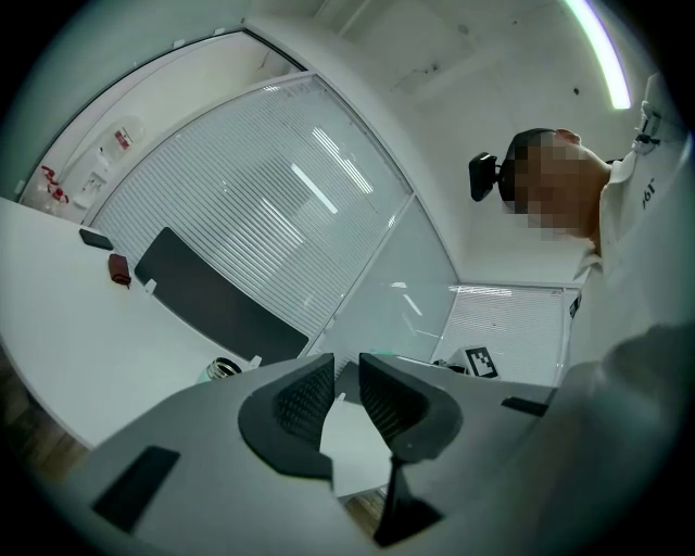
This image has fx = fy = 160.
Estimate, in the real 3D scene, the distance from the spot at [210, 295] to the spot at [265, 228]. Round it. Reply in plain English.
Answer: About 38 centimeters apart.
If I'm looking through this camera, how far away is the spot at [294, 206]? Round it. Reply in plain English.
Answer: About 77 centimeters from the camera.
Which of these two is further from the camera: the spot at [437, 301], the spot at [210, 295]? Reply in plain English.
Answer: Farther: the spot at [437, 301]
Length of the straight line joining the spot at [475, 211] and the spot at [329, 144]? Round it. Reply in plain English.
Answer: My estimate is 257 centimeters.
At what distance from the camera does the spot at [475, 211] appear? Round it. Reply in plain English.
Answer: Around 216 centimeters.
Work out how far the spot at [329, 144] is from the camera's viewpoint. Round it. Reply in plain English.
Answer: About 86 centimeters from the camera.
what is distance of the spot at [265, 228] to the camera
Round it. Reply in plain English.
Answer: Roughly 70 centimeters.
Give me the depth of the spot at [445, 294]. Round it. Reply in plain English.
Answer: About 160 centimeters.
